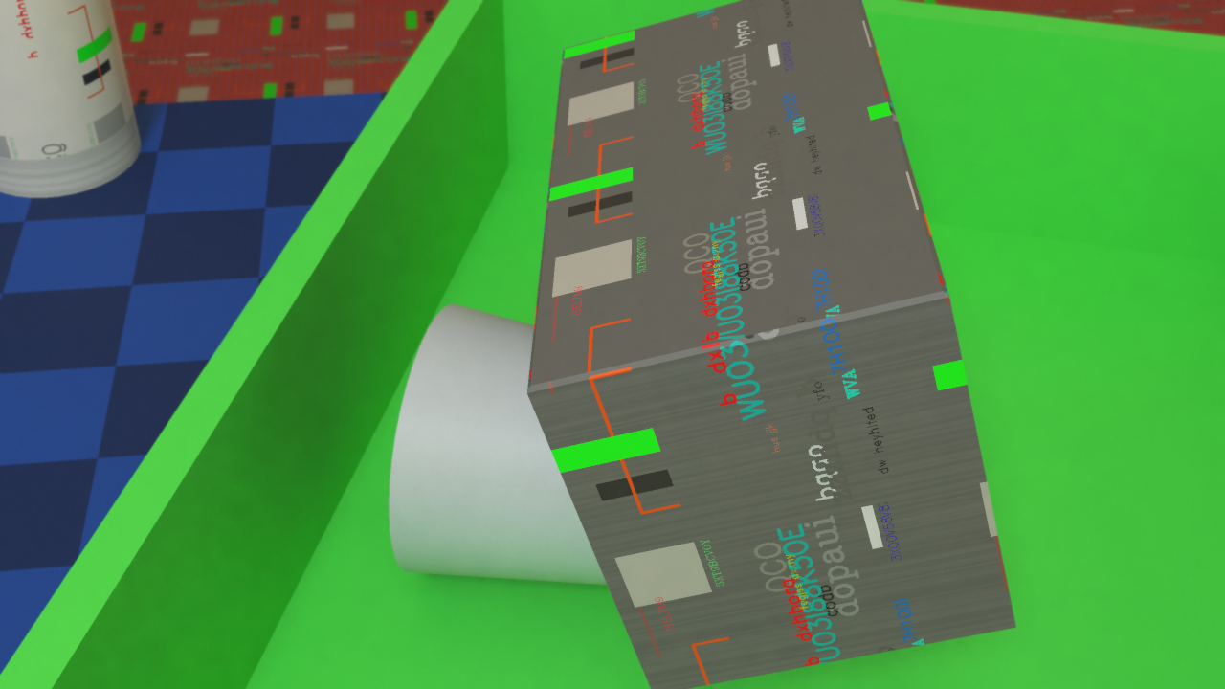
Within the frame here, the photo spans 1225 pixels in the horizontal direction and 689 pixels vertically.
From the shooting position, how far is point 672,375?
0.775 ft

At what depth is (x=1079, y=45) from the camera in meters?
0.439

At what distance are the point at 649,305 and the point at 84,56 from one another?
0.300 meters

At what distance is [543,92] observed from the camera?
0.489m

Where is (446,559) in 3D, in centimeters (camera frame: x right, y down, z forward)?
(-3.8, 4.9, 33.9)

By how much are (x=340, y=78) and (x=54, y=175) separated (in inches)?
74.87

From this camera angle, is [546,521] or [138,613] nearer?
[138,613]

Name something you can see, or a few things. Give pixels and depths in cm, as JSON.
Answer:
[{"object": "box", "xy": [756, 351], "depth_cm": 23.3}]

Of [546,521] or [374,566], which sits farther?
[374,566]

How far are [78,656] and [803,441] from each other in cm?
13.1

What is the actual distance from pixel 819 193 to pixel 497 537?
0.117 meters

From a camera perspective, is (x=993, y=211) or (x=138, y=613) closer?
(x=138, y=613)

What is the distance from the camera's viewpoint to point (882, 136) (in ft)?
0.882

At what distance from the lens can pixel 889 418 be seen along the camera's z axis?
0.790ft

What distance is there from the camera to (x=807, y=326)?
9.08 inches

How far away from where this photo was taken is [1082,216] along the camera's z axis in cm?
47.4

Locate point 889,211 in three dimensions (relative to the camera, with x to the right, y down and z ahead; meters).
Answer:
(0.046, -0.022, 0.249)

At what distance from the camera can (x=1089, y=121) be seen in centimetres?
45.3
